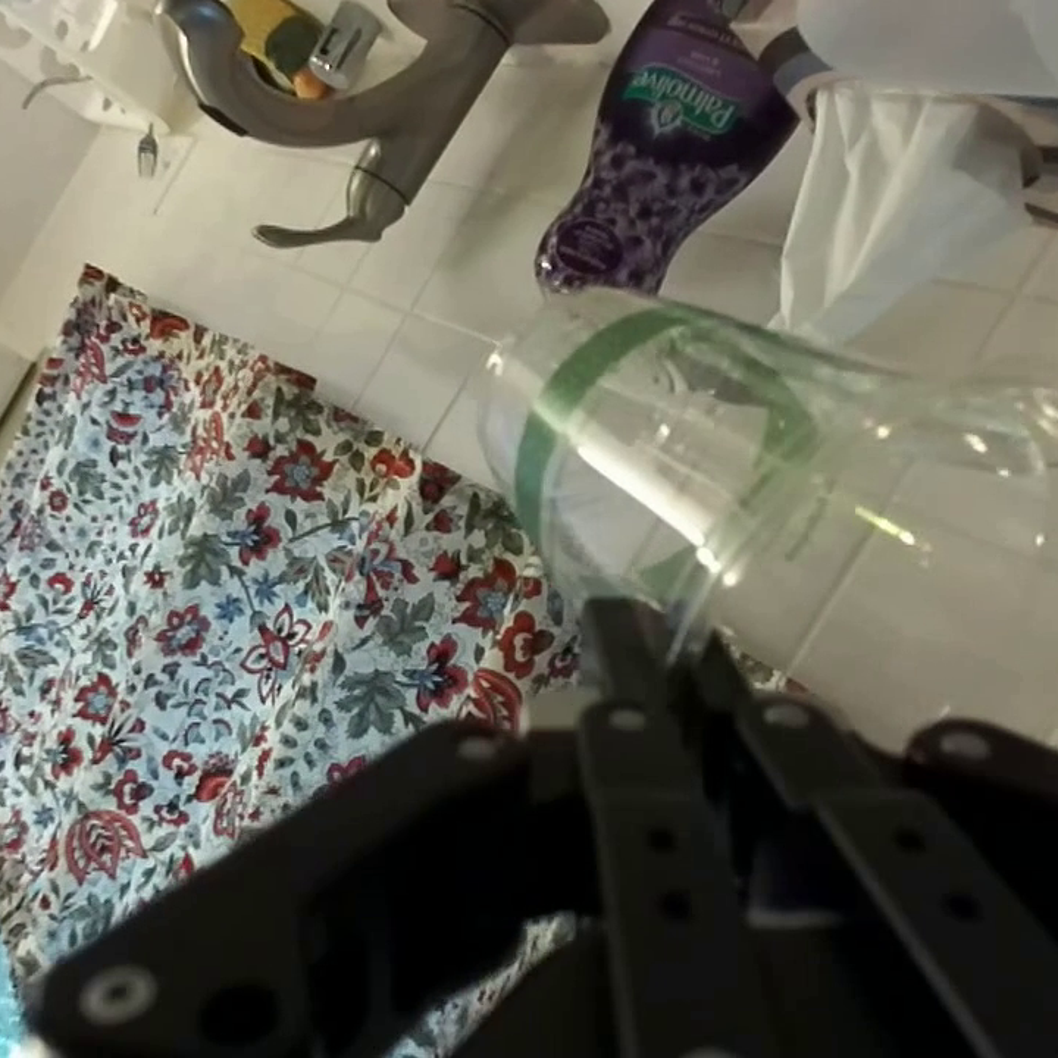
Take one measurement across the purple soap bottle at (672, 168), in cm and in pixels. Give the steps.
Real span ≈ 8.7 cm
Edges: (595, 121), (729, 203)
Apparent span = √((729 - 595)² + (203 - 121)²) = 157 px
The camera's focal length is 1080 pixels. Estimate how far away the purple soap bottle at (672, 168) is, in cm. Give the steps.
Depth = focal length × real span / apparent span = 1080 × 8.7 / 157 = 59.8 cm
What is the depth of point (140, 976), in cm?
8.5
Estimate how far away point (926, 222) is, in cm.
36.7
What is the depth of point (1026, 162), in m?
0.364
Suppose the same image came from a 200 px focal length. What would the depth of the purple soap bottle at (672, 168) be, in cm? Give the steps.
Depth = focal length × real span / apparent span = 200 × 8.7 / 157 = 11.1 cm
